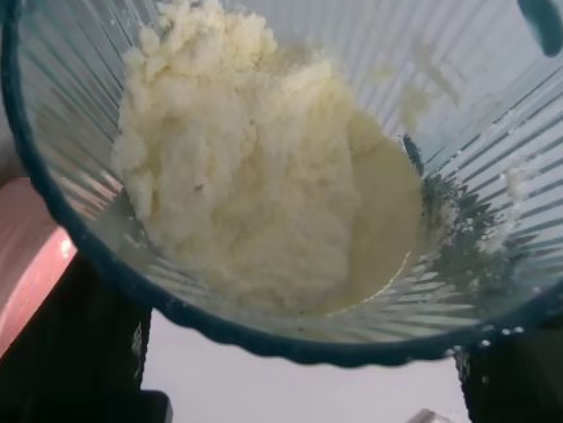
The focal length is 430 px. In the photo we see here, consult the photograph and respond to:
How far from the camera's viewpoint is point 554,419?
0.072 m

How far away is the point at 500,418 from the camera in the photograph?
8.6cm

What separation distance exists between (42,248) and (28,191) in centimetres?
4.5

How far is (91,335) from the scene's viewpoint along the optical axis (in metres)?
0.075

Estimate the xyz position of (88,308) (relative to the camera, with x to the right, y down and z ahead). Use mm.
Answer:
(-37, 18, 79)

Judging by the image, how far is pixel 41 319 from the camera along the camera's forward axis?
0.247 ft

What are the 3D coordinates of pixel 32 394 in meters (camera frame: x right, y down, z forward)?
(-0.039, 0.029, 0.065)

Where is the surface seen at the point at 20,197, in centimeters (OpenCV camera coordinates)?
(-14.0, -0.7, 22.0)

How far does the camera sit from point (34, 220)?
0.207 metres

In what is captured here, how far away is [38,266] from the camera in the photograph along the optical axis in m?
0.199

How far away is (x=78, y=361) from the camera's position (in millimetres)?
71

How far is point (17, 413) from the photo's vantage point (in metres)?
0.063

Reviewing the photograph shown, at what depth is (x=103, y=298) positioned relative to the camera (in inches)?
3.22
